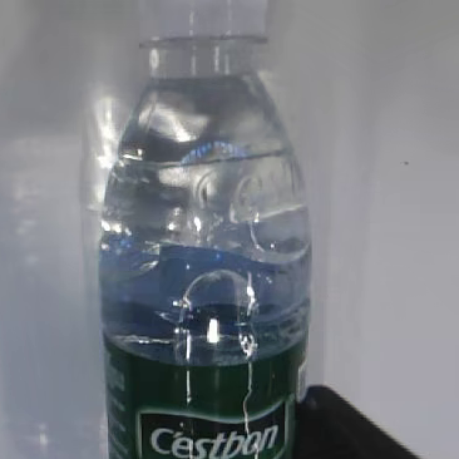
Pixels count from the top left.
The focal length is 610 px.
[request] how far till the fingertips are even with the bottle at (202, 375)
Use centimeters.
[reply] The bottle at (202, 375) is 3.4 cm ahead.
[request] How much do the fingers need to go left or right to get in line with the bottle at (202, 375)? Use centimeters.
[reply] 1.8 cm to the right.
